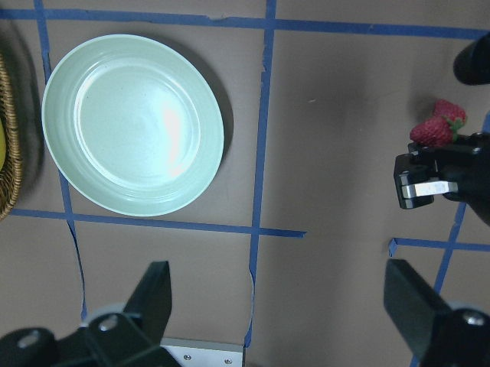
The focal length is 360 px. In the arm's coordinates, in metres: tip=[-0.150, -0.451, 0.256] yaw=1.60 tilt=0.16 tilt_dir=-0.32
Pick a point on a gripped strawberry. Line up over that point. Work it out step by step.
Gripped strawberry: at (434, 133)
Where the gripper would land: (278, 138)
Offset right in the picture ≈ 0.133 m
Offset up in the picture ≈ 0.022 m
Picture right, in the arm's axes = (cos(yaw), sin(yaw)) = (cos(1.60), sin(1.60)) = (-0.029, 1.000)
Picture up, in the arm's axes = (-sin(yaw), cos(yaw)) = (-1.000, -0.029)
Move = offset right × picture right + offset up × picture up = 0.133 × (-0.029, 1.000) + 0.022 × (-1.000, -0.029) = (-0.026, 0.132) m
Goal = tip + move = (-0.150, -0.451) + (-0.026, 0.132) = (-0.176, -0.319) m
Length of the move = √((-0.026)² + 0.132²) = 0.135 m
Lined up before the move (within 0.02 m)? 0.135 ≥ 0.02, so no
